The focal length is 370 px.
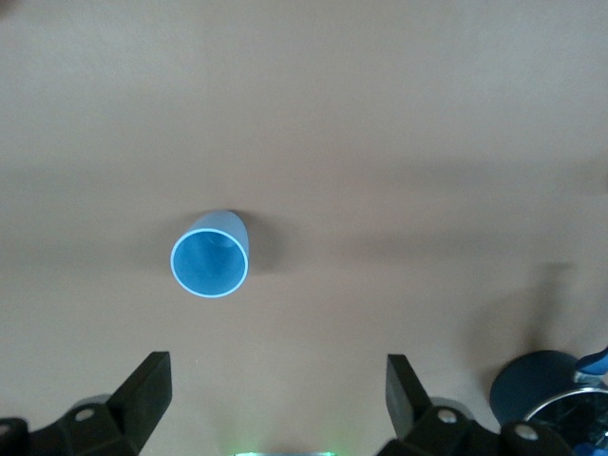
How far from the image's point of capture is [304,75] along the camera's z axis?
0.413 m

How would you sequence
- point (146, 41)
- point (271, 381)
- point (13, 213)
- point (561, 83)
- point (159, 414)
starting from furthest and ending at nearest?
point (271, 381) → point (13, 213) → point (561, 83) → point (146, 41) → point (159, 414)

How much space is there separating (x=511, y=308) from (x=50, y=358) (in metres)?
0.684

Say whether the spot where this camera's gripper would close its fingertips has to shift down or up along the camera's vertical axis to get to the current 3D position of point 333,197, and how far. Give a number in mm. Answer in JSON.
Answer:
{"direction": "up", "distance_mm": 100}

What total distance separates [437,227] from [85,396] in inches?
23.15

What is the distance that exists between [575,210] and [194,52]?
1.680ft

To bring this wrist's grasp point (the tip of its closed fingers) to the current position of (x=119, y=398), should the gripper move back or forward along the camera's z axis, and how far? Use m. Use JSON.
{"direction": "back", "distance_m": 0.049}

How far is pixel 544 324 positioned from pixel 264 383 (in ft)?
1.416

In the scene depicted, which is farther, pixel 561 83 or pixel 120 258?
pixel 120 258

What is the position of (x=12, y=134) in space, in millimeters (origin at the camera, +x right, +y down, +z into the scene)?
(-344, -112, 427)

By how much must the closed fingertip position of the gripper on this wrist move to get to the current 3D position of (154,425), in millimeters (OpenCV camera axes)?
(-45, 13, -29)

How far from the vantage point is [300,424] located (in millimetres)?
601

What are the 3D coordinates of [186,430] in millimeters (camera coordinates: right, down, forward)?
(-197, 332, 601)

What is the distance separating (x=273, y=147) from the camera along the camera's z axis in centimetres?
44.0

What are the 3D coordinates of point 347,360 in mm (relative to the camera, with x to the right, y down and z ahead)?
(62, 199, 557)

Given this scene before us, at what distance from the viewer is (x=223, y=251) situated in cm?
46.9

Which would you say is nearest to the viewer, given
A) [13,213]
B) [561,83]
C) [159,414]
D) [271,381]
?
[159,414]

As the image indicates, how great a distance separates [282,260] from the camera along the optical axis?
0.495m

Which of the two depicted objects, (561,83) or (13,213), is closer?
(561,83)

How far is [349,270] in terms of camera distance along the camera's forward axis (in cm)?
50.2

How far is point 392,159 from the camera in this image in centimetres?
44.9

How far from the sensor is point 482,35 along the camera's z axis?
0.403 metres

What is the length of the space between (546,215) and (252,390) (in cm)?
49.3

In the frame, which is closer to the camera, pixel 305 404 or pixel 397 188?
pixel 397 188

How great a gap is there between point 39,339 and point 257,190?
1.298ft

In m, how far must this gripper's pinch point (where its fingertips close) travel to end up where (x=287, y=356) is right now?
0.410

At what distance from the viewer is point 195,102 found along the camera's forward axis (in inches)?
16.54
